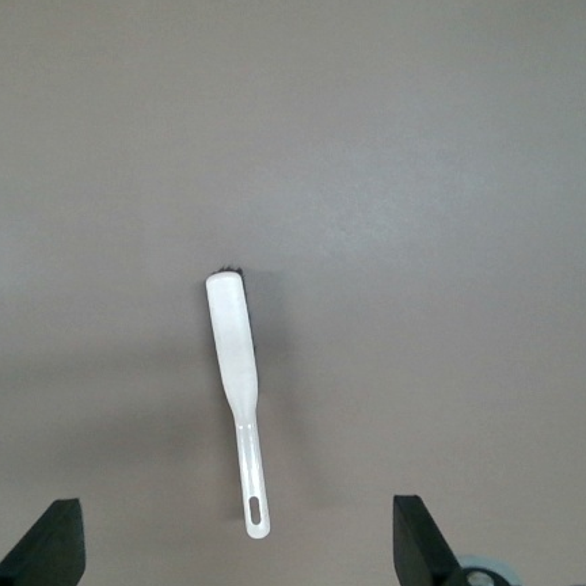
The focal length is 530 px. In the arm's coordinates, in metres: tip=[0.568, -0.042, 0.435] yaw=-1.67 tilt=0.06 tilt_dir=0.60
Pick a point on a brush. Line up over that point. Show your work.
Brush: pixel (225, 292)
Where the gripper would land: (275, 339)
Gap right in the image ≈ -0.048 m
Gap up in the image ≈ 0.056 m
Image right, in the arm's axes = (cos(yaw), sin(yaw)) = (cos(-1.67), sin(-1.67)) = (-0.099, -0.995)
Image up, in the arm's axes = (-sin(yaw), cos(yaw)) = (0.995, -0.099)
Move = gap right × image right + gap up × image up = -0.048 × (-0.099, -0.995) + 0.056 × (0.995, -0.099) = (0.060, 0.042) m
Goal = tip + move = (0.568, -0.042) + (0.060, 0.042) = (0.628, 0.000) m
Distance to move = √(0.060² + 0.042²) = 0.073 m
Already lined up (within 0.02 m)? 0.073 ≥ 0.02, so no
